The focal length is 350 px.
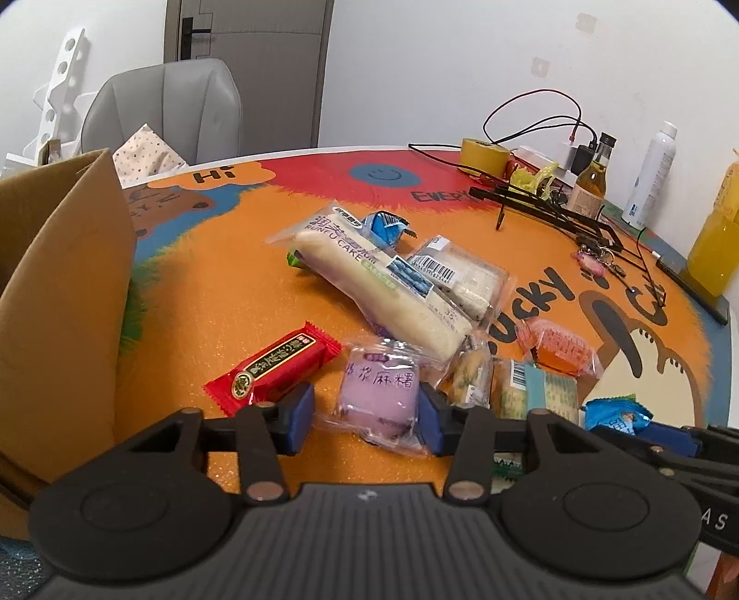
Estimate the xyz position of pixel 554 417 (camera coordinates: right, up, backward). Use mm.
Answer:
(56, -32, -88)

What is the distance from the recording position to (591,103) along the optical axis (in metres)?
0.583

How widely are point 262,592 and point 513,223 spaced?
419 millimetres

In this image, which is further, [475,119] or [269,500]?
[475,119]

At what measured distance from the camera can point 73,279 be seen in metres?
0.112

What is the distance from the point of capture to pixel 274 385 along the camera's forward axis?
154mm

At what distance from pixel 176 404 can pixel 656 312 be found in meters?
0.451

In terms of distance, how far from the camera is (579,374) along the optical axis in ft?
0.652

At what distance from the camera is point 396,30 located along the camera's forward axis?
41.14 inches

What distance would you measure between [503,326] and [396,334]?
0.302 feet

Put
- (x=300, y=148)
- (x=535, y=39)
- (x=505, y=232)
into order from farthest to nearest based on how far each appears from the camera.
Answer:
1. (x=300, y=148)
2. (x=535, y=39)
3. (x=505, y=232)

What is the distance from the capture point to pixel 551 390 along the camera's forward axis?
162 mm

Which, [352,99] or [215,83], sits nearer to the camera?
[215,83]

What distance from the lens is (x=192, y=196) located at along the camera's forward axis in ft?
1.080

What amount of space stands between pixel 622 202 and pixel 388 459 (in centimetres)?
80.5

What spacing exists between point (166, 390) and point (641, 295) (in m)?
0.461

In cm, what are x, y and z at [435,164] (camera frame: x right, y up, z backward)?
(11.1, 23.0, -50.7)

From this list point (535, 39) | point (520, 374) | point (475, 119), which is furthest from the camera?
point (475, 119)

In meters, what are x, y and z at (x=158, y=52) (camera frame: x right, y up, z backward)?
(-1.009, 1.249, -1.085)

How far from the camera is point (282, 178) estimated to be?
1.262ft

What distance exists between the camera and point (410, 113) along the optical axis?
1156 millimetres

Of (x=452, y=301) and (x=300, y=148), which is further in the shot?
(x=300, y=148)

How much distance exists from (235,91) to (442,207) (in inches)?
29.08
